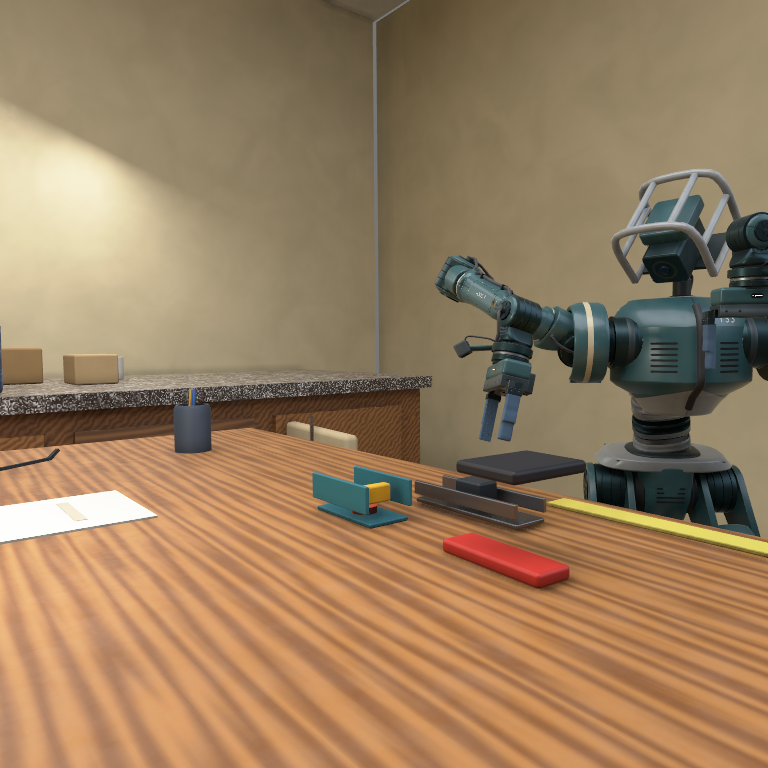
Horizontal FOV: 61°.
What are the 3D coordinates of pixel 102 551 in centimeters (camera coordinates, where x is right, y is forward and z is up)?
(-40.6, 93.3, -24.2)

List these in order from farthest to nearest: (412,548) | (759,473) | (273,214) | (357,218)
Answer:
(357,218) > (273,214) > (759,473) > (412,548)

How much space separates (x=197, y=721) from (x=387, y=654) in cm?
18.5

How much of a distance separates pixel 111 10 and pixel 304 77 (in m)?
1.204

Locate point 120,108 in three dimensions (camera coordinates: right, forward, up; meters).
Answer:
(-1.440, 3.536, 1.506)

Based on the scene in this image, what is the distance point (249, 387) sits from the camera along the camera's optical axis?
268.4cm

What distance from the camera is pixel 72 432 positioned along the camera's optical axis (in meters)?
2.320

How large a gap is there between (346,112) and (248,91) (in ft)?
2.410

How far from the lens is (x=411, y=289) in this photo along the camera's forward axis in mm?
4493

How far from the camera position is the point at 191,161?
149.25 inches

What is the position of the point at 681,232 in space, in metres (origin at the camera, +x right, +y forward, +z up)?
(0.616, 1.339, 0.314)

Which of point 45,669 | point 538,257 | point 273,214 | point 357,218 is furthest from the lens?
point 357,218

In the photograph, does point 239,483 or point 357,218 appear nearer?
point 239,483

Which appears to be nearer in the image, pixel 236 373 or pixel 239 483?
pixel 239 483

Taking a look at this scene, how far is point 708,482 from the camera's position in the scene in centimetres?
153.8

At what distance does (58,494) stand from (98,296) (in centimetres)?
248.9

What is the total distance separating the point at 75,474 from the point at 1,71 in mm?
2701

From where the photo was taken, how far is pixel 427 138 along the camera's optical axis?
14.095ft

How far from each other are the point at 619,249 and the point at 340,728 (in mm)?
1217

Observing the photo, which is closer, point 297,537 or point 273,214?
point 297,537

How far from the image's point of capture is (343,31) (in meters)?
4.396

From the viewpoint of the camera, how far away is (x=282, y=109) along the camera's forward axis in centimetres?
413.9

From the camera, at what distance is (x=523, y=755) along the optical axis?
1.523 ft
